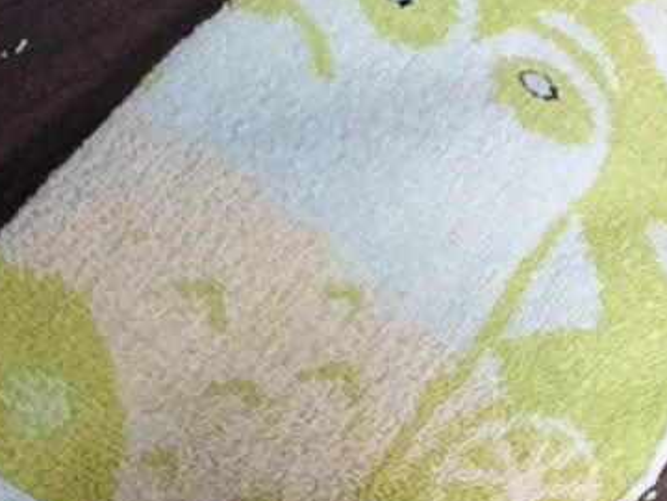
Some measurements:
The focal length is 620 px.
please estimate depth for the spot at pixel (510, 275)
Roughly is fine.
0.11 metres
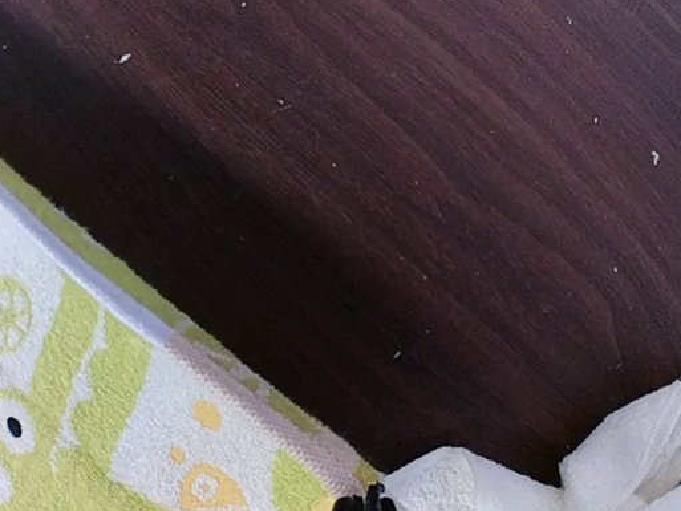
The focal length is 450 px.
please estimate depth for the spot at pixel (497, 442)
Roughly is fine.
0.15 metres
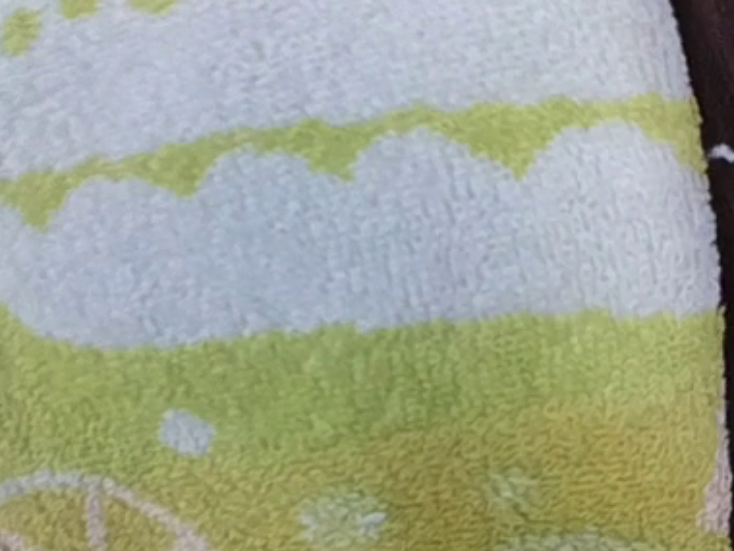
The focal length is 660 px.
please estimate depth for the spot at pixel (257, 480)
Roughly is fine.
0.09 metres
